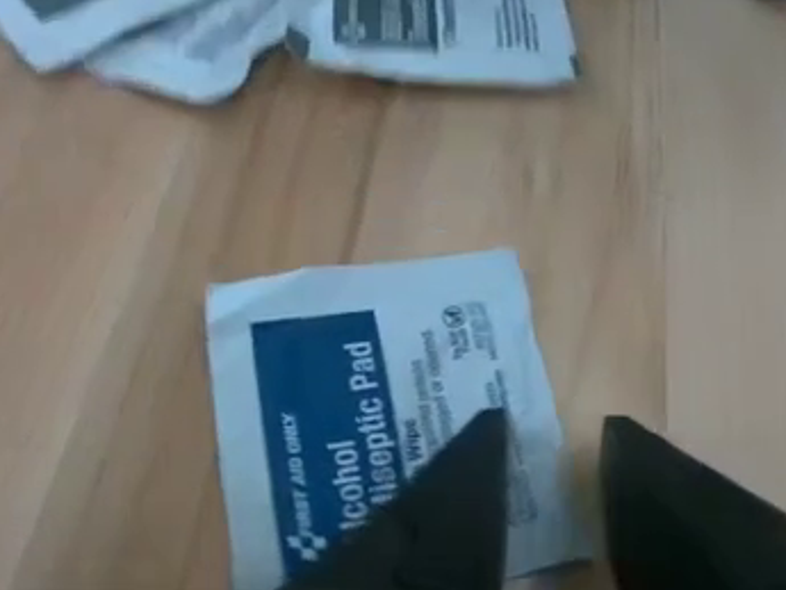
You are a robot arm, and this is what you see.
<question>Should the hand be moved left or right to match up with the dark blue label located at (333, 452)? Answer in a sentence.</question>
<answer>To line up with the dark blue label located at (333, 452), the gripper must shift left.</answer>
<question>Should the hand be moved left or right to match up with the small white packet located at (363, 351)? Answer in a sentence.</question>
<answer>To line up with the small white packet located at (363, 351), the gripper must shift left.</answer>
